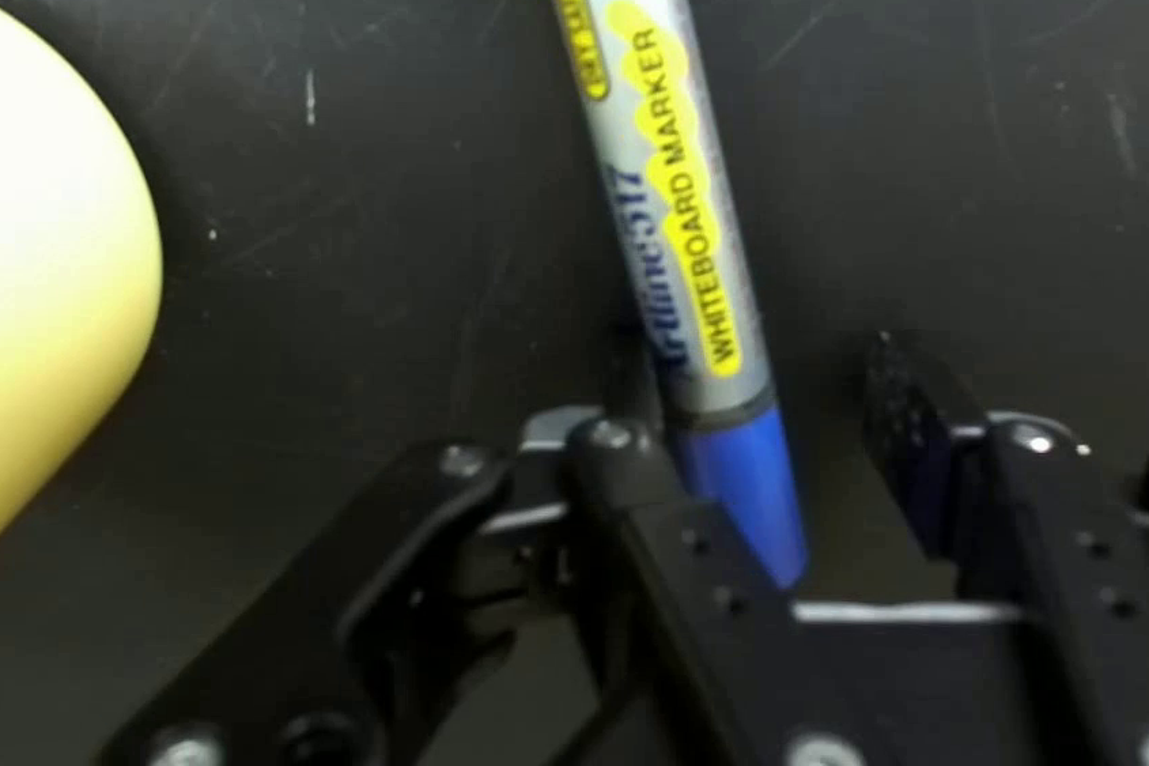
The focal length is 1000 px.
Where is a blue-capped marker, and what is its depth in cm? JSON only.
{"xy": [662, 154], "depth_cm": 14.0}
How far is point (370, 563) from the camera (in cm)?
10.0
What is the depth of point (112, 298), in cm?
14.9
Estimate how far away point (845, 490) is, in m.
0.184
